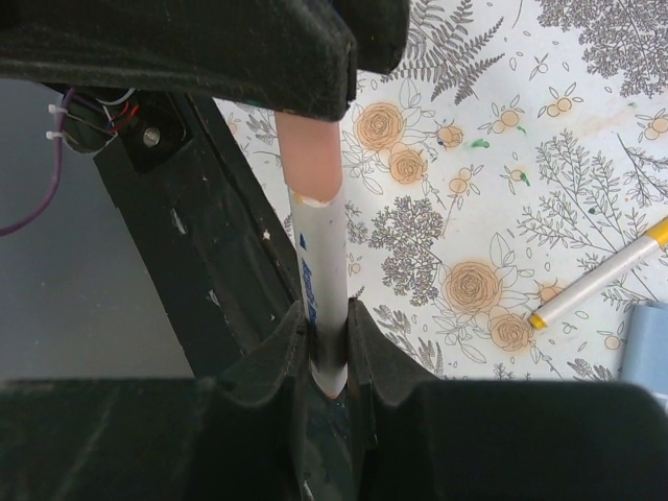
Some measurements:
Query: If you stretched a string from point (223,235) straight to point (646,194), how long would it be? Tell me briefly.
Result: Roughly 32.9 cm.
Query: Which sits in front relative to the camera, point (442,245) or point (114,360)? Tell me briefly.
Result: Point (442,245) is in front.
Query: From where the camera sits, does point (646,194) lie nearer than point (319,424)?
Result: yes
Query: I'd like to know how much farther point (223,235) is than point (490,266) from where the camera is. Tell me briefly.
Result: By about 7.5 cm.
